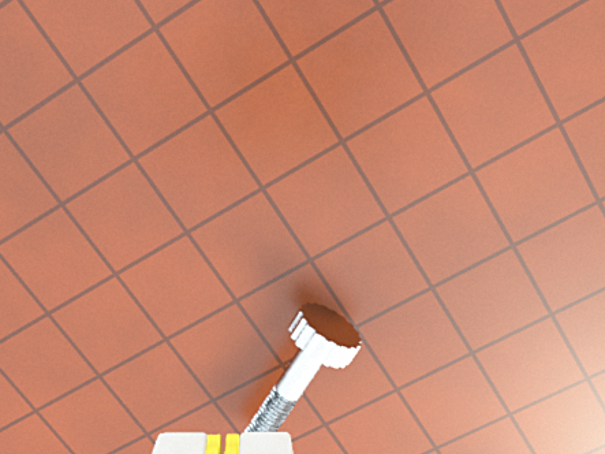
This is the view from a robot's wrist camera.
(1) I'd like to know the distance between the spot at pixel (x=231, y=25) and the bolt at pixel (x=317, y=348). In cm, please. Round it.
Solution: approx. 8 centimeters
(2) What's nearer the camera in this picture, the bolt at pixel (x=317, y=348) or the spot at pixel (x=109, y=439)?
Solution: the bolt at pixel (x=317, y=348)
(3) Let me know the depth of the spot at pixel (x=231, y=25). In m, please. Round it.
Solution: approx. 0.19 meters
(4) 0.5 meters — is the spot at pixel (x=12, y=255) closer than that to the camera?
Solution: yes
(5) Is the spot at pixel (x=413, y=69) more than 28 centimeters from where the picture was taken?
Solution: no
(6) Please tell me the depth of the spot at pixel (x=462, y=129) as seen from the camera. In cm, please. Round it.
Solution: approx. 20 centimeters
